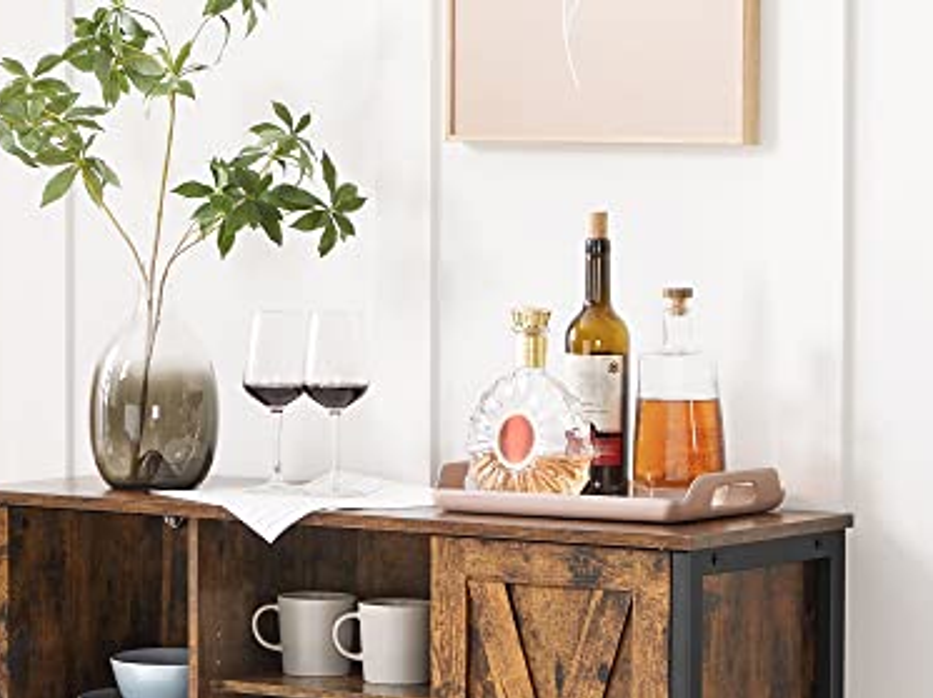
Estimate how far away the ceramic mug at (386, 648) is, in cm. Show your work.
Opposite edges: (332, 643), (429, 643)
True size: about 13.1 cm
Apparent size = 429 - 332 = 97 px
Focal length: about 4500 px
Distance from the camera = focal length * true size / apparent size = 4500 * 13.1 / 97 = 607.7 cm
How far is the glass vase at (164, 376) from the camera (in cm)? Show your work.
Opposite edges: (139, 306), (139, 490)
True size: about 26.0 cm
Apparent size = 490 - 306 = 184 px
Distance from the camera = focal length * true size / apparent size = 4500 * 26.0 / 184 = 635.9 cm
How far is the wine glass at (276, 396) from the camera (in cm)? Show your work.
Opposite edges: (284, 309), (270, 482)
True size: about 24.2 cm
Apparent size = sqrt((284 - 270)^2 + (482 - 309)^2) = 174 px
Distance from the camera = focal length * true size / apparent size = 4500 * 24.2 / 174 = 625.9 cm
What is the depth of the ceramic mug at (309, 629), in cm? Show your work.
Opposite edges: (254, 610), (353, 610)
True size: about 13.7 cm
Apparent size = 353 - 254 = 99 px
Distance from the camera = focal length * true size / apparent size = 4500 * 13.7 / 99 = 622.7 cm
